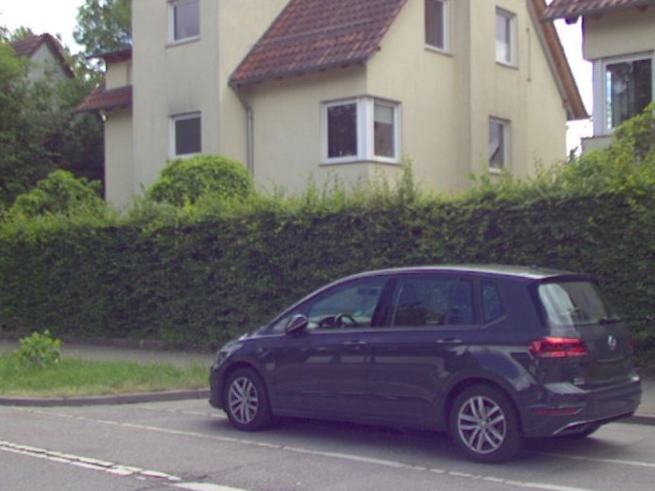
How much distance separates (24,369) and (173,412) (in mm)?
3370

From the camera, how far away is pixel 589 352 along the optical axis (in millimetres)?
7447

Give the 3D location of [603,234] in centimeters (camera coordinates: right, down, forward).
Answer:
(352, -13, 1224)

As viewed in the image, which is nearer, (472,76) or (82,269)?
(82,269)

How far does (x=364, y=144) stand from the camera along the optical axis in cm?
2495

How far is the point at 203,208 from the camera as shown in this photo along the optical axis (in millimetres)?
17322

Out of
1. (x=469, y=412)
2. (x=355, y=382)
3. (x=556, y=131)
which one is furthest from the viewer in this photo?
(x=556, y=131)

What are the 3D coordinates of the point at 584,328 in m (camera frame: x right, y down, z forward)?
(2.02, 0.63, 7.51)

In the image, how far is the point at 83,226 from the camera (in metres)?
19.1

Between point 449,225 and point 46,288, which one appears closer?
point 449,225

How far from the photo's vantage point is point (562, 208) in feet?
41.5

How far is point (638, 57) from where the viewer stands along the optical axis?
56.8ft

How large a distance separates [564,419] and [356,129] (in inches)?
569

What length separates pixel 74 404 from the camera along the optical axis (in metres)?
11.4

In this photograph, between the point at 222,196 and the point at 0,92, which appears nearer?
the point at 222,196

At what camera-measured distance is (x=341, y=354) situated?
8.43 meters

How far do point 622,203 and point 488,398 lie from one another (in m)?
5.53

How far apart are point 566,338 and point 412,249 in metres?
6.90

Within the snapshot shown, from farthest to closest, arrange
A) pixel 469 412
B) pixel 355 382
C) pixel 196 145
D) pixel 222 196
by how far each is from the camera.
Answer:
pixel 196 145 > pixel 222 196 > pixel 355 382 > pixel 469 412

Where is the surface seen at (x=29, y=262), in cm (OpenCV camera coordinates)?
(-642, 36, 2035)

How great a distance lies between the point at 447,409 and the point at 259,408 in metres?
2.09

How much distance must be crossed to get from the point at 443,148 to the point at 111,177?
9.32 metres

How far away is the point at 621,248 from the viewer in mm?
12093
